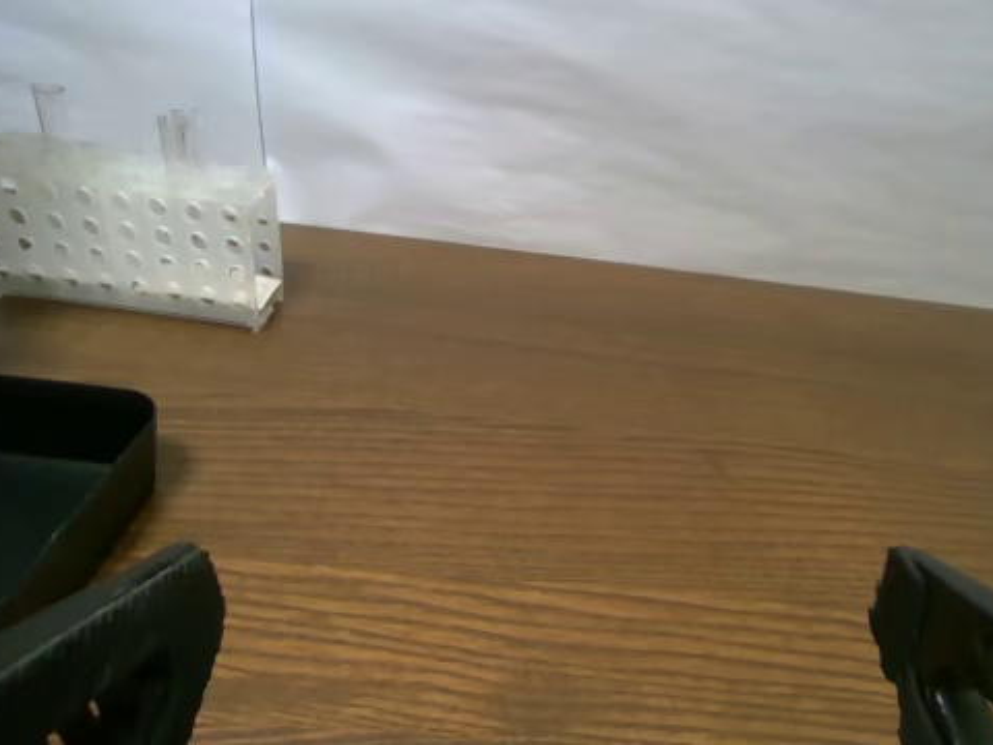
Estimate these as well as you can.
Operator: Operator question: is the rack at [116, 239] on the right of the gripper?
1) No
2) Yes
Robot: 1
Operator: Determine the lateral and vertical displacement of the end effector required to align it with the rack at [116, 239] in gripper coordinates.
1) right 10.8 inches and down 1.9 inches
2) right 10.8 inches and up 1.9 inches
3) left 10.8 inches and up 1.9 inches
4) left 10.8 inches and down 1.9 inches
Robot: 4
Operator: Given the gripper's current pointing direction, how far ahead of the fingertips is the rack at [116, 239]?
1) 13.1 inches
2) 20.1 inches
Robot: 1
